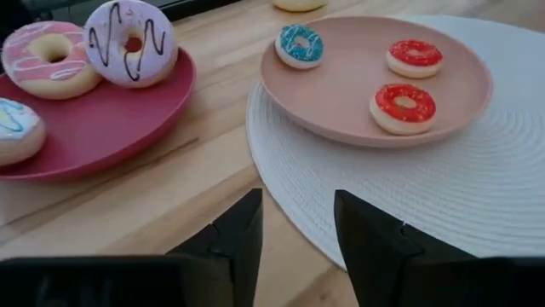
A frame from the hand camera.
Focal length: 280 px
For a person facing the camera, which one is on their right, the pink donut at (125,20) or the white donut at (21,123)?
The white donut.
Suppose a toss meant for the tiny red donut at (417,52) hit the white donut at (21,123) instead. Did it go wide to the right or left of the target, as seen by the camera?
Left.
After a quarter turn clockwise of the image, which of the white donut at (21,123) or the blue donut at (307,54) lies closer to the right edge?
The blue donut.
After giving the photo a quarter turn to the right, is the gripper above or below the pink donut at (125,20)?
Below.
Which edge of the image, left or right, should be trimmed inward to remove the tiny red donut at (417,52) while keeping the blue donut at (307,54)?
Right.
